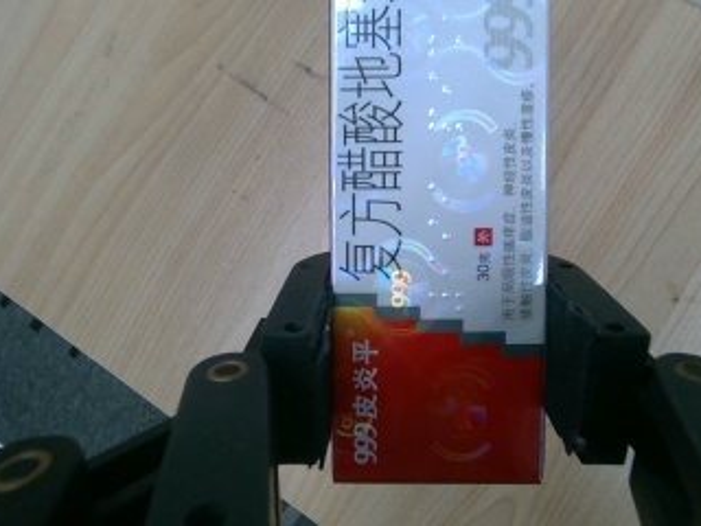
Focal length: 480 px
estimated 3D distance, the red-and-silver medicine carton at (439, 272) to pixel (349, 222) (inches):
0.7
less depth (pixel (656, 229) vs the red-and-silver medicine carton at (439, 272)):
red-and-silver medicine carton at (439, 272)
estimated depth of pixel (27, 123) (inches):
9.6
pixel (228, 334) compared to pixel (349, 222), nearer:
pixel (349, 222)
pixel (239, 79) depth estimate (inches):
8.6
